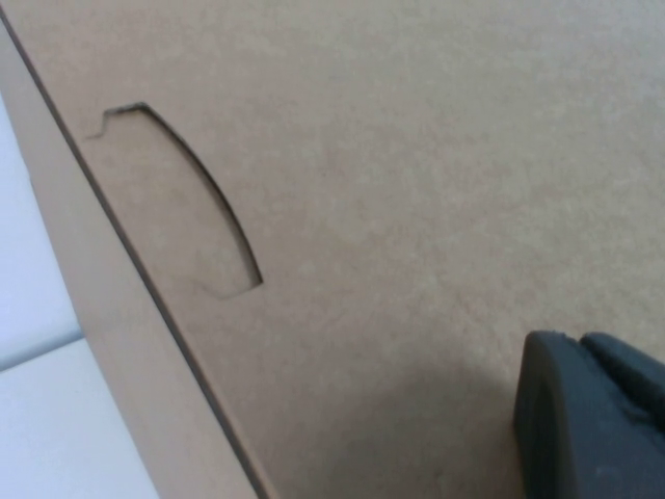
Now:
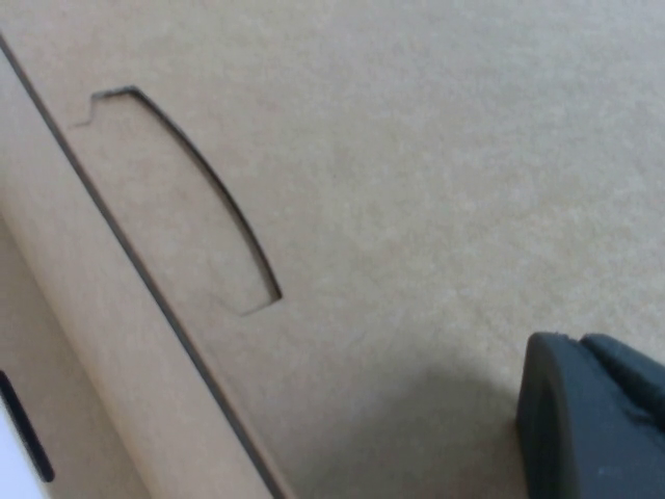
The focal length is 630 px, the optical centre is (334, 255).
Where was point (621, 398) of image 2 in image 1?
on the gripper
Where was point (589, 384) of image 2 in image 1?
on the gripper
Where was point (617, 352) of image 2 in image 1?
on the gripper
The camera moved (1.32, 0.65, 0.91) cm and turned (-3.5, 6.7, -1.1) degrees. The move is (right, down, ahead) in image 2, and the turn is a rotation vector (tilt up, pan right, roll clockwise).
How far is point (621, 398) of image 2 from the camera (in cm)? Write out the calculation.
In image 1: it moves with the camera, so can't triangulate
Depth by eye ≈ 8.4 cm
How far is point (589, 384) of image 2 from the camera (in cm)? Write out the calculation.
In image 1: it moves with the camera, so can't triangulate
Depth by eye ≈ 8.8 cm
